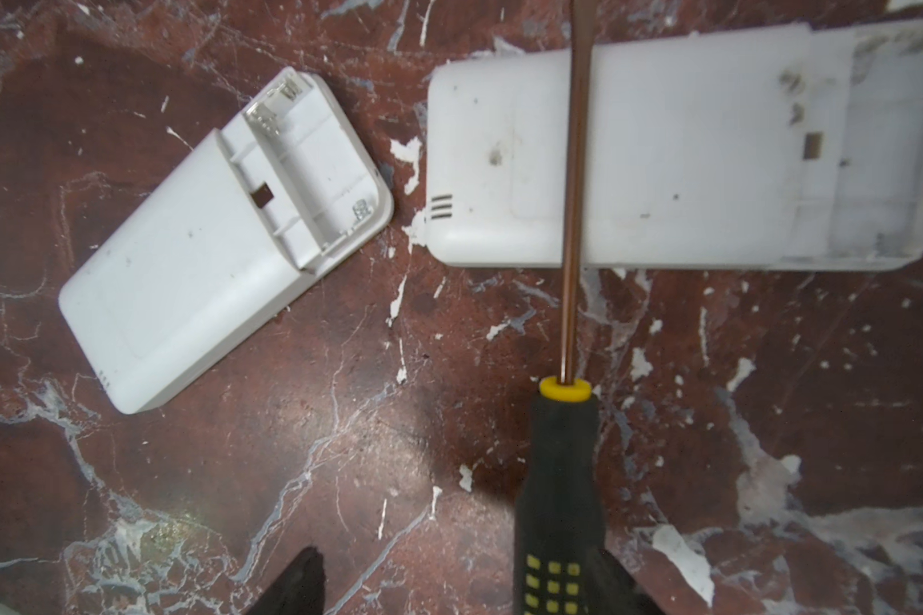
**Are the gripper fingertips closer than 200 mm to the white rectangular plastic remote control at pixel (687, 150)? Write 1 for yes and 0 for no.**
1

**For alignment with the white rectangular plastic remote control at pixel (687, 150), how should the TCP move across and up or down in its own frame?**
63 mm right / 85 mm up

